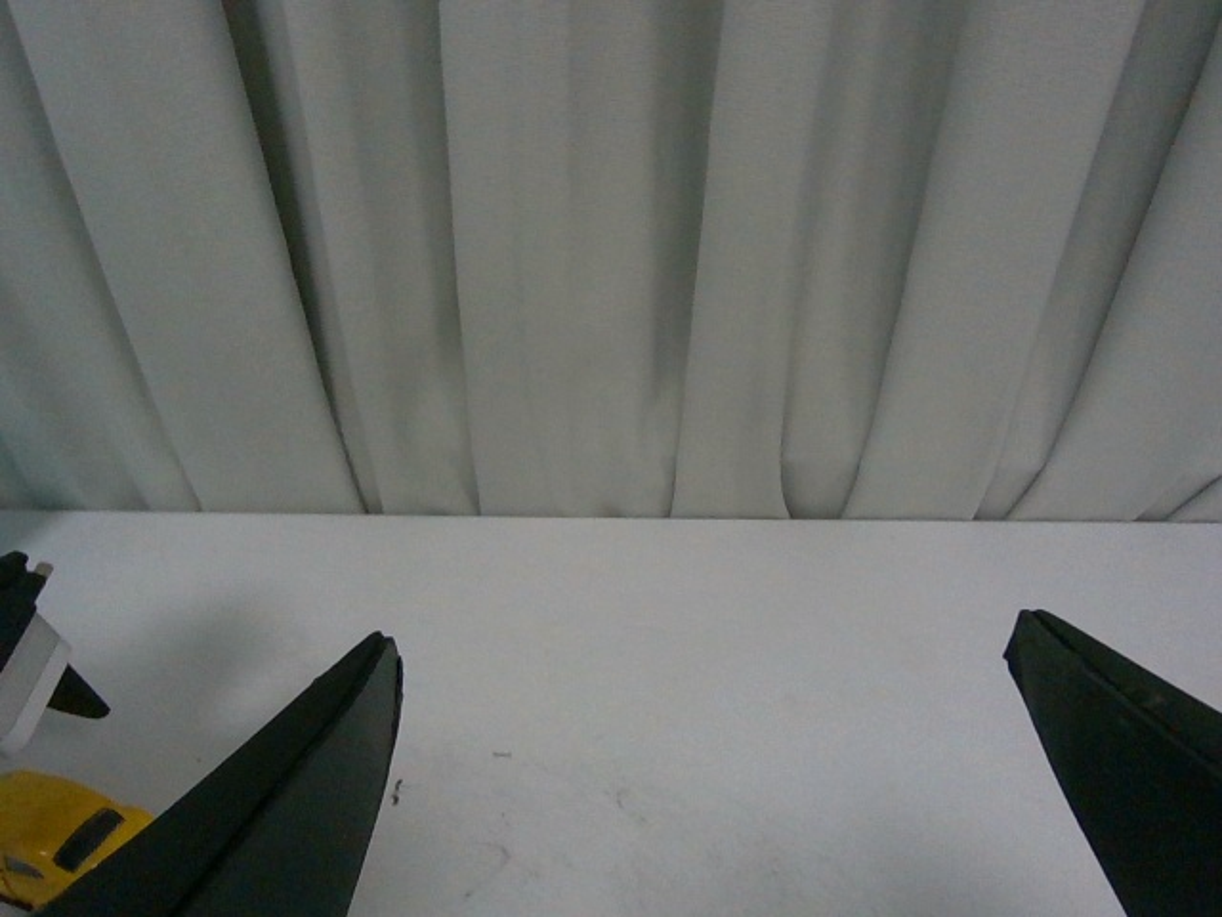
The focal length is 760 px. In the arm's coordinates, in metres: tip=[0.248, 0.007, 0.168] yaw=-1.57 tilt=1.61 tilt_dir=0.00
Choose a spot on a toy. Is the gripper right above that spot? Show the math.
Toy: at (62, 826)
Spot straight below the gripper: below the picture
Offset right in the picture ≈ -0.237 m
Offset up in the picture ≈ 0.127 m
Picture right, in the arm's axes = (cos(yaw), sin(yaw)) = (cos(-1.57), sin(-1.57)) = (0.001, -1.000)
Picture up, in the arm's axes = (-sin(yaw), cos(yaw)) = (1.000, 0.001)
Move = offset right × picture right + offset up × picture up = -0.237 × (0.001, -1.000) + 0.127 × (1.000, 0.001) = (0.127, 0.237) m
New position = tip + move = (0.248, 0.007) + (0.127, 0.237) = (0.375, 0.244) m
Length of the move = √(0.127² + 0.237²) = 0.269 m
Lined up (within 0.02 m)? 0.269 ≥ 0.02, so no
